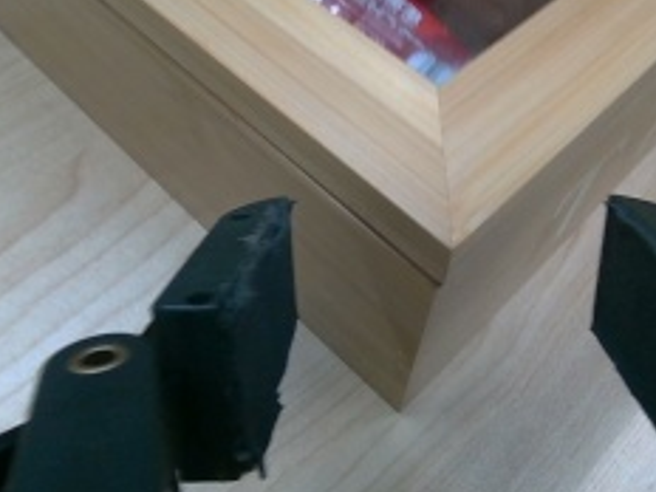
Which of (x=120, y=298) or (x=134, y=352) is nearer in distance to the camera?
(x=134, y=352)

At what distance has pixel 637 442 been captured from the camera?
15.8 centimetres

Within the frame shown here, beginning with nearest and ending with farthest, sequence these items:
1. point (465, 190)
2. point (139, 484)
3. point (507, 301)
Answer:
point (139, 484) → point (465, 190) → point (507, 301)

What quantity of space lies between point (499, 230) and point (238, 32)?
0.060m

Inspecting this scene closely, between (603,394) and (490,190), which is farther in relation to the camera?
(603,394)

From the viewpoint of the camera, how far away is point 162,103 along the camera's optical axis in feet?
0.498

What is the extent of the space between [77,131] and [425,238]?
0.159m

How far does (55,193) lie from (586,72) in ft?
0.533

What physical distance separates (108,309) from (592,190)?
14.0 centimetres

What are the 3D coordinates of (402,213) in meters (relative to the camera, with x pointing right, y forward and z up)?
(0.012, 0.098, 0.005)

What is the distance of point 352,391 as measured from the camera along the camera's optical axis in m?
0.168

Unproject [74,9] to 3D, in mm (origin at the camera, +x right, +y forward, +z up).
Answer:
(-60, 158, 57)

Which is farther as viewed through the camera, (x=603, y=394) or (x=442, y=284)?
(x=603, y=394)

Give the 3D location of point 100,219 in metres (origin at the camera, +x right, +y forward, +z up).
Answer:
(-0.069, 0.199, 0.008)

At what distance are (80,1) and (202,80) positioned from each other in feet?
0.161

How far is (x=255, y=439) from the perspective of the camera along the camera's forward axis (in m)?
0.085

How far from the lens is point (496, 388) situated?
0.548 feet

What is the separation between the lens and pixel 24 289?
187mm

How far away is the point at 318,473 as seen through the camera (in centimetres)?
15.7

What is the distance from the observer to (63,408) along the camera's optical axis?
0.218 ft

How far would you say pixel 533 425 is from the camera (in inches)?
6.36

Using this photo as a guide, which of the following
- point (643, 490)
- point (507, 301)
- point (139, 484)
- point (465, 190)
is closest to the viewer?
point (139, 484)

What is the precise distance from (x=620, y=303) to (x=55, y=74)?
195 millimetres
